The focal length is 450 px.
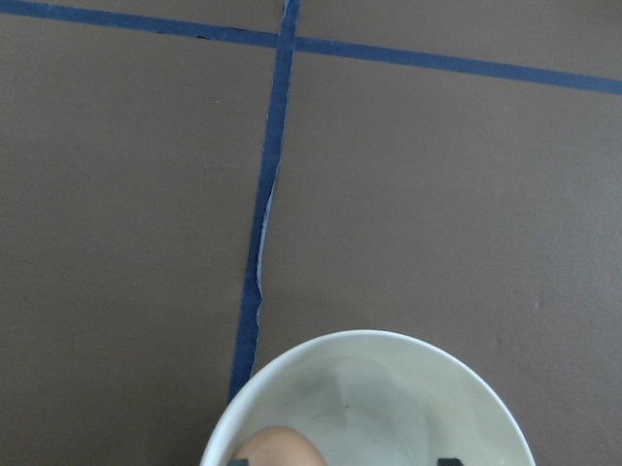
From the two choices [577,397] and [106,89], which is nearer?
[577,397]

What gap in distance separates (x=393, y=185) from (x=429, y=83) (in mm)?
69

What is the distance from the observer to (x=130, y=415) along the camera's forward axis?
0.203m

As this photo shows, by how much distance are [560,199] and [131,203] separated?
228 mm

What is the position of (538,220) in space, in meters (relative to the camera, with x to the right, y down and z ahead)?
(0.122, -0.008, 0.241)

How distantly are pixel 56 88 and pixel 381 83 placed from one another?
17.6cm

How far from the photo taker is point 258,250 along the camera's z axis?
0.228 m

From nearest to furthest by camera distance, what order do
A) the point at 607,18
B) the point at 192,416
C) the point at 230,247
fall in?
the point at 192,416, the point at 230,247, the point at 607,18

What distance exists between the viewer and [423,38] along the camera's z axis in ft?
0.882

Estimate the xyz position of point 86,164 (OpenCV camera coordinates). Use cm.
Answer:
(-11.7, -3.7, 23.4)

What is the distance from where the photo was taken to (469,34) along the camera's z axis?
0.893 ft

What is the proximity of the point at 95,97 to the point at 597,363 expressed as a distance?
292mm

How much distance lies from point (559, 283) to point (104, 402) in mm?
229

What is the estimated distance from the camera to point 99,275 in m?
0.219

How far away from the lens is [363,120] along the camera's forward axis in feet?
0.818

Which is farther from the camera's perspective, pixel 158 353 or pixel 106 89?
pixel 106 89

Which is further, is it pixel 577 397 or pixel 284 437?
pixel 577 397

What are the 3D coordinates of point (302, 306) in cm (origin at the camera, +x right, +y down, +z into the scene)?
(-0.4, 3.4, 21.9)

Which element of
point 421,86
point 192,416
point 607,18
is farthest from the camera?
point 607,18

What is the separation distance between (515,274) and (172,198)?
0.180 m

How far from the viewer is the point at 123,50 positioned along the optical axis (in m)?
0.250

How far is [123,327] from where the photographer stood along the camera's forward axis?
0.699 ft

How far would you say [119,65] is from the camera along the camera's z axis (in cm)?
24.7
